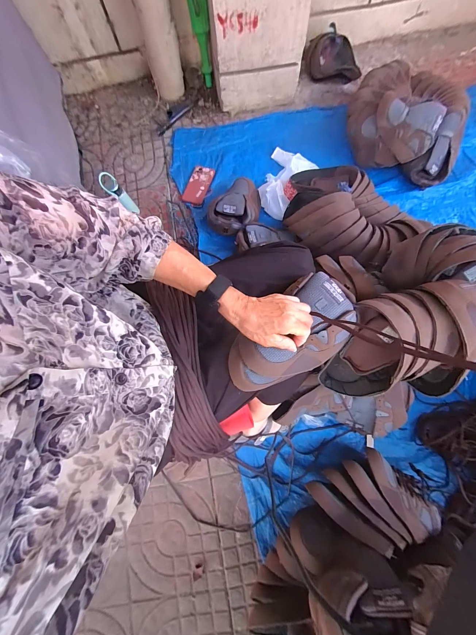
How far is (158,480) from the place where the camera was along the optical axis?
2.216ft

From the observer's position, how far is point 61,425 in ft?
0.627

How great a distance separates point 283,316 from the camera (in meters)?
0.329

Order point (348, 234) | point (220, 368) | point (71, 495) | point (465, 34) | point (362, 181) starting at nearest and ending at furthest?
point (71, 495) < point (220, 368) < point (348, 234) < point (362, 181) < point (465, 34)

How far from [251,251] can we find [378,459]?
56.9cm

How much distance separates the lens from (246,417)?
52.6 cm

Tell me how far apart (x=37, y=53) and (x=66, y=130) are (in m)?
0.286

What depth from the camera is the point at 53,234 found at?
236mm

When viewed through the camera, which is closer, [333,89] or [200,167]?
[200,167]

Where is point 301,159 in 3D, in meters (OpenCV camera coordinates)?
(0.239, -0.595, 0.942)

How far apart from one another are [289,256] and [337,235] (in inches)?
11.84

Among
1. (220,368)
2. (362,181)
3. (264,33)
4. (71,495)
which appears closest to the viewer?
(71,495)

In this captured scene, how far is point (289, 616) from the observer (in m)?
0.459

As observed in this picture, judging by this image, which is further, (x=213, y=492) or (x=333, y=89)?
(x=333, y=89)

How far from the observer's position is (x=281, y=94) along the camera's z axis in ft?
3.304

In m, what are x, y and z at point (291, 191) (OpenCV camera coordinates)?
(0.195, -0.459, 0.912)

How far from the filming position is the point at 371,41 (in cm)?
114.2

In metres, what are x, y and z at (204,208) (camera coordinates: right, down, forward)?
(-0.119, -0.386, 0.889)

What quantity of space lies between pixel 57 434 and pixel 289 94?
1.335 m

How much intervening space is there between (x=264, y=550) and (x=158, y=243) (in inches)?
30.02

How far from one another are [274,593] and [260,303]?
23.68 inches

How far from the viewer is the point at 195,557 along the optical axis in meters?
0.633

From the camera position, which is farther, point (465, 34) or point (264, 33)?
point (465, 34)
